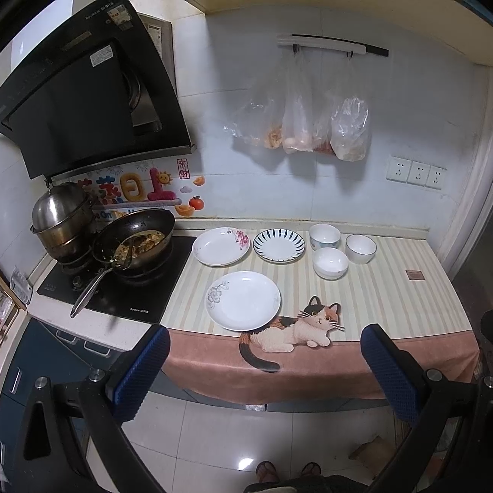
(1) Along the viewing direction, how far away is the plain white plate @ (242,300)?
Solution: 66.4 cm.
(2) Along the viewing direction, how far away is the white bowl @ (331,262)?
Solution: 73.6 cm.
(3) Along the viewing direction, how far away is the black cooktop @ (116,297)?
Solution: 65.9 cm.
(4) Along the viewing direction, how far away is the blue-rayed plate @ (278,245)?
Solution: 84.9 cm.
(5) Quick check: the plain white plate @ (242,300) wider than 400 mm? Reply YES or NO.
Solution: NO.
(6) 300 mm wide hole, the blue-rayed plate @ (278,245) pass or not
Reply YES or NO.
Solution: YES.
